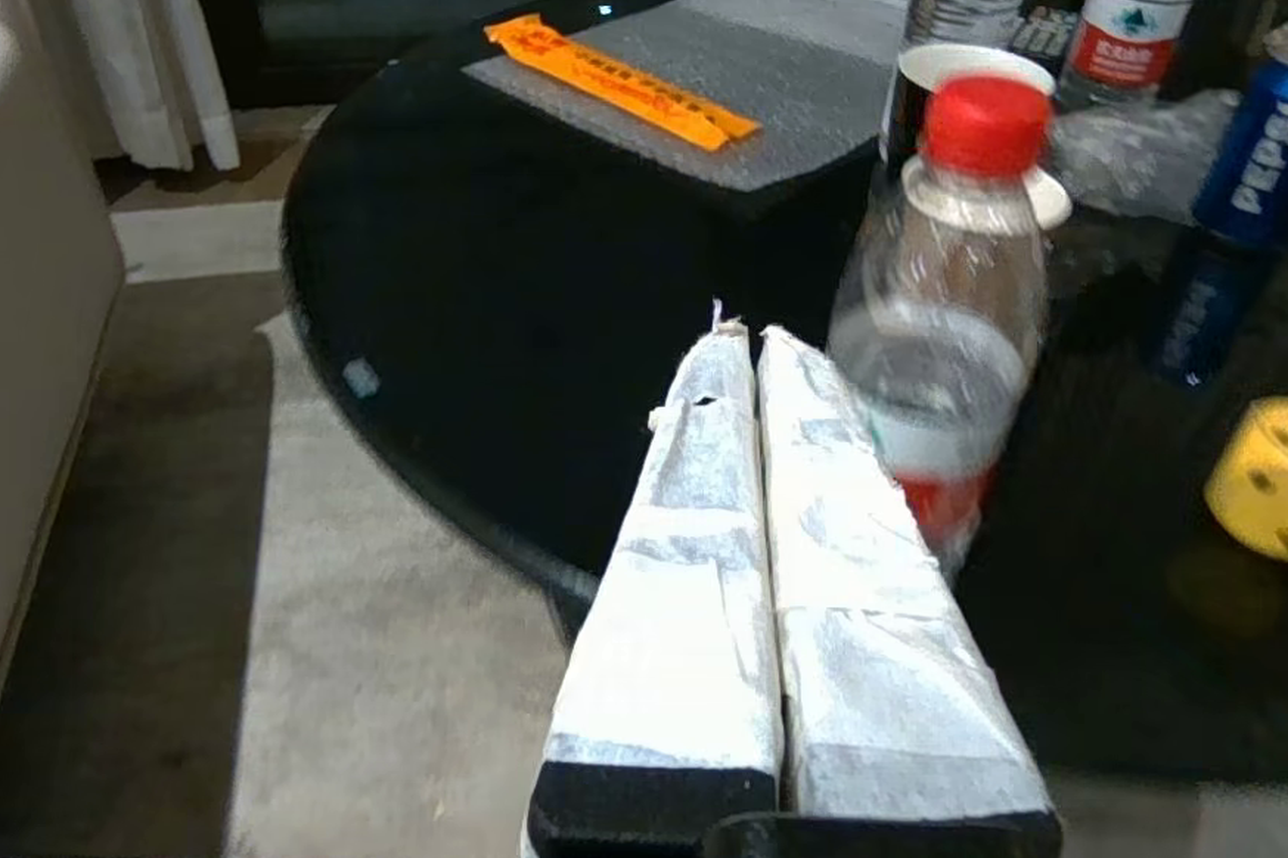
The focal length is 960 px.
**Is the red cap at (990, 112) narrow enough to fit between gripper fingers opened all the way to 0.05 meters? (yes/no)**
Yes.

**Which side of the image should the red cap at (990, 112) move toward to become horizontally centred?**
Left.

